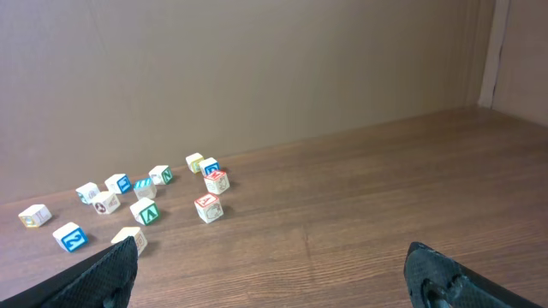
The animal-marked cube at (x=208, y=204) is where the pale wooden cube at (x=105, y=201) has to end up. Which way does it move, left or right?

right

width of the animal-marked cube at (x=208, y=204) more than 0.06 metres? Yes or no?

no

